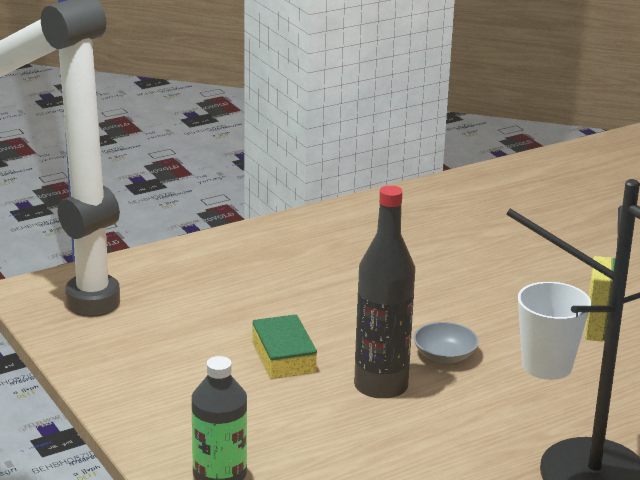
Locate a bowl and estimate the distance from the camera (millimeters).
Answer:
(445,342), 2253 millimeters

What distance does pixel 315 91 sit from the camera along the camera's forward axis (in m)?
2.980

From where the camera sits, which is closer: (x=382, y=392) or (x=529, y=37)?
(x=382, y=392)

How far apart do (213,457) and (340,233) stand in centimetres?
71.1

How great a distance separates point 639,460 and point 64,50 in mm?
947

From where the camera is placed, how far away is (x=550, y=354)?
183.4 centimetres

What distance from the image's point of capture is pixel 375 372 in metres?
2.111

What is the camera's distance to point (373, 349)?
6.874 ft

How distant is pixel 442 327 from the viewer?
225.8cm

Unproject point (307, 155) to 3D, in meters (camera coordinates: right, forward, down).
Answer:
(-0.025, 3.036, -0.166)

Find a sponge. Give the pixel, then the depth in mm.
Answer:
(284, 346), 2173 mm

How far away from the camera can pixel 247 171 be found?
3.280 metres

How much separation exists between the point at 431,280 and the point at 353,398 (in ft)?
1.170

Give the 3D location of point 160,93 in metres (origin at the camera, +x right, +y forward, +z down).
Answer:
(-0.493, 4.786, -0.453)

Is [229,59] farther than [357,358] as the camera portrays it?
Yes

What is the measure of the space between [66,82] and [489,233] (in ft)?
2.580

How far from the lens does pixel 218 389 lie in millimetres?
1893

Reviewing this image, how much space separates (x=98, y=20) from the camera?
2.123m

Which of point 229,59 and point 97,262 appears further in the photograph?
point 229,59
